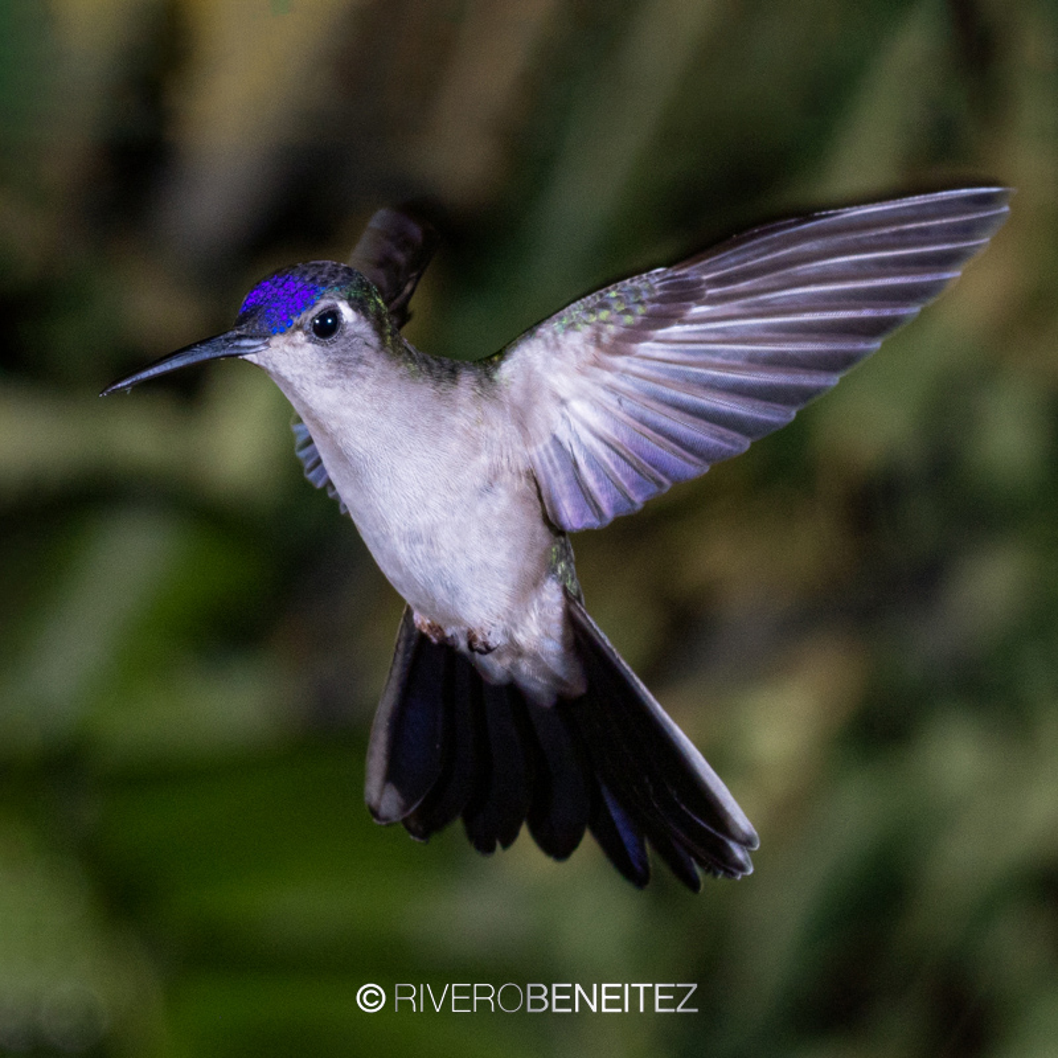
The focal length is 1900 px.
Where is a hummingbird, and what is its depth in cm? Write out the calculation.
Location: (553, 478)
Edge pixels: (374, 815), (817, 213)
Apparent size = sqrt((817 - 374)**2 + (815 - 213)**2) = 747 px
True size ~ 11.2 cm
Distance from the camera = focal length * true size / apparent size = 1900 * 11.2 / 747 = 28.5 cm
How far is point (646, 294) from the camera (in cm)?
27.8
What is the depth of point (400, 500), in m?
0.28
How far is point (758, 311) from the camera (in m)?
0.28
